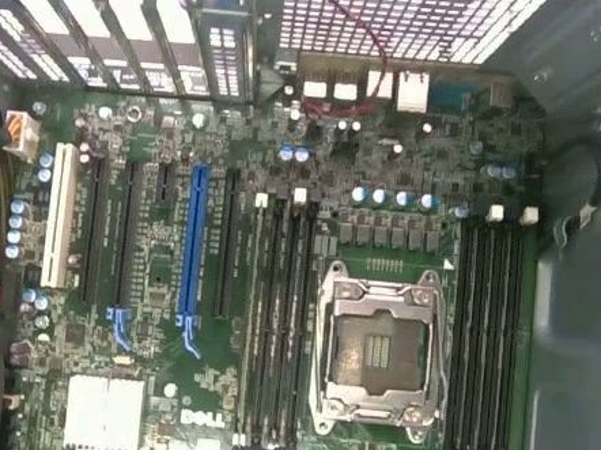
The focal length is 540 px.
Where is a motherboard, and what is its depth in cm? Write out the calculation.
Position in the image: (287, 273)
Edge pixels: (19, 306), (530, 308)
Span in the image = √((530 - 19)² + (308 - 306)²) = 511 px
True span ≈ 30.6 cm
Distance = focal length × true span / span in the image = 540 × 30.6 / 511 = 32.3 cm
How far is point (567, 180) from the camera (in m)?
0.30
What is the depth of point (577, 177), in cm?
28.8
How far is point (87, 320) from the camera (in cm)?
32.6
